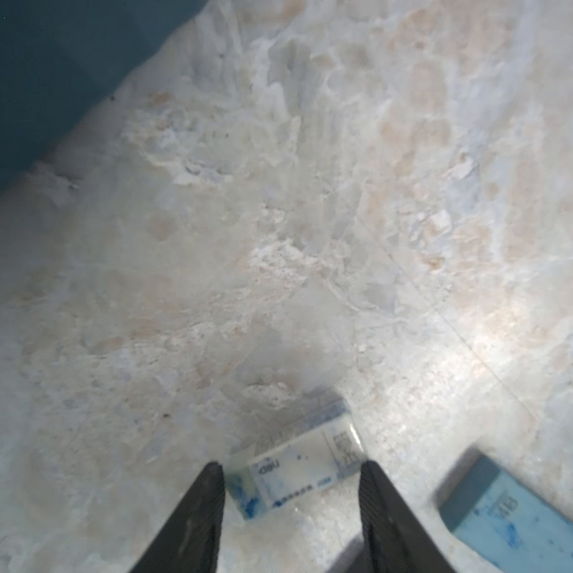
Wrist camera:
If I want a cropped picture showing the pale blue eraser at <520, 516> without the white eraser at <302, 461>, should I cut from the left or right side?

left

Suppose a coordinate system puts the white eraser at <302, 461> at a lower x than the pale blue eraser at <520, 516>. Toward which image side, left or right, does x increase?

right

